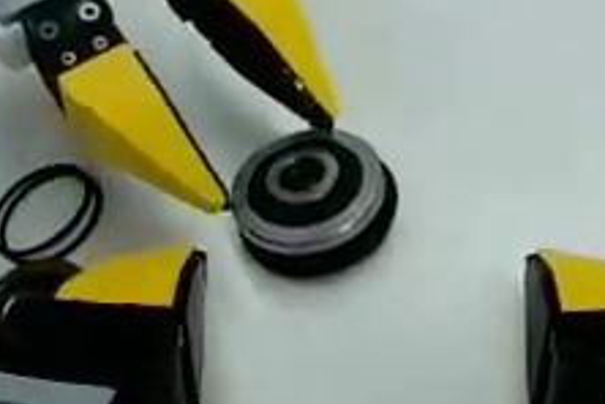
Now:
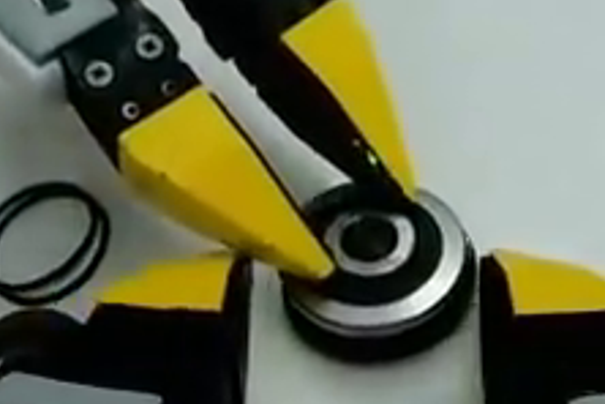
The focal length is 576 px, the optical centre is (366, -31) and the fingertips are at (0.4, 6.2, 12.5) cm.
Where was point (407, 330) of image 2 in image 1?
[337, 244]
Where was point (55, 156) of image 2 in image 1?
[54, 144]
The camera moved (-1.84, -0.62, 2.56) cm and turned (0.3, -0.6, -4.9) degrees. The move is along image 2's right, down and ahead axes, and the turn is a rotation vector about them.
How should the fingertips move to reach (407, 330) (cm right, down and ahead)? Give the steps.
In image 1: (337, 244)
Lens distortion: too large to triangulate
Depth by eye ≈ 9.9 cm
Right of the camera ≈ 0.8 cm
Down from the camera ≈ 7.2 cm
From the fingertips = (right, down, depth) - fingertips = (0.8, 7.2, 9.9) - (0.4, 6.2, 12.5) = (0.4, 1.0, -2.6) cm
Between the fingers? maybe
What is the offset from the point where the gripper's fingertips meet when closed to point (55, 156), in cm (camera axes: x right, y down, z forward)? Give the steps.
In image 1: (54, 144)
Lens distortion: too large to triangulate
Depth by eye ≈ 16.9 cm
Right of the camera ≈ -10.6 cm
Down from the camera ≈ 6.4 cm
From the fingertips = (right, down, depth) - fingertips = (-10.6, 6.4, 16.9) - (0.4, 6.2, 12.5) = (-11.0, 0.2, 4.4) cm
Between the fingers? no
